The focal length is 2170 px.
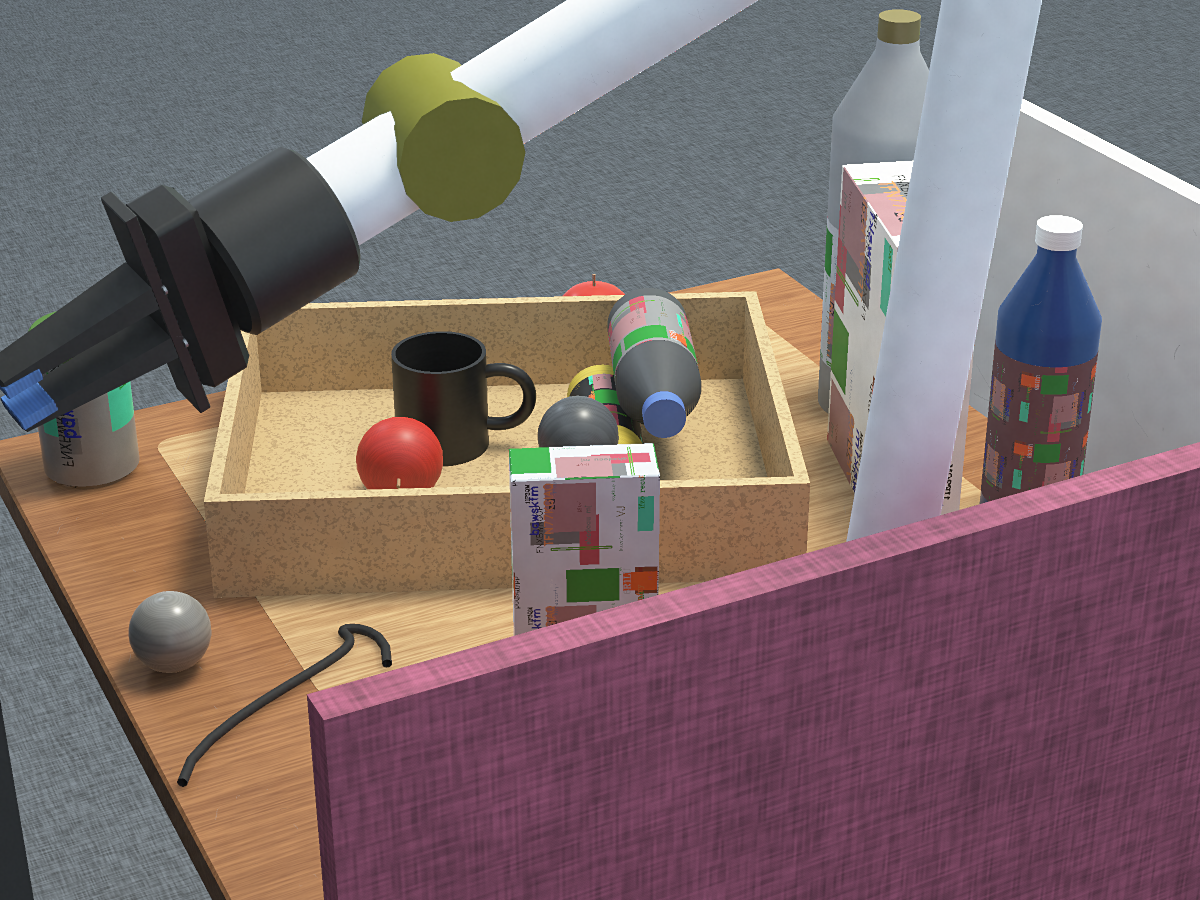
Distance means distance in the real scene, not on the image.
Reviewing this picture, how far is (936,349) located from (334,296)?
268.6 centimetres

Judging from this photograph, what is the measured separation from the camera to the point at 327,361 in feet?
5.58

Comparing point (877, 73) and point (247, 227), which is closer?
point (247, 227)

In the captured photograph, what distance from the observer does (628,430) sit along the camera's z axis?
1.55 m

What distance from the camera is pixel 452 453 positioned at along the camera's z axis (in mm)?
1603

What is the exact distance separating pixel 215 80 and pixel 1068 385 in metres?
3.46

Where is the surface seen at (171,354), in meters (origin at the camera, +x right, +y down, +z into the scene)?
(-0.194, -0.043, 0.985)

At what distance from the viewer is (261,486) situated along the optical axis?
5.192ft

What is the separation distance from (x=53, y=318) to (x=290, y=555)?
0.51m

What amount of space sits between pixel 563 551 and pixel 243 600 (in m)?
0.30

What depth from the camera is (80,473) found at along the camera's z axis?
157.3 cm

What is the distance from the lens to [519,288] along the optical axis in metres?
3.73

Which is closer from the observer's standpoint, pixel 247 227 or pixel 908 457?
pixel 247 227

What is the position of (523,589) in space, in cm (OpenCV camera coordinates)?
(-4.5, 8.1, 126.3)

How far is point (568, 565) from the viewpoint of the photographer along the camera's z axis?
1257 mm

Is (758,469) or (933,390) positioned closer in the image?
(933,390)

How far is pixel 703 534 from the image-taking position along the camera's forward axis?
1.46m
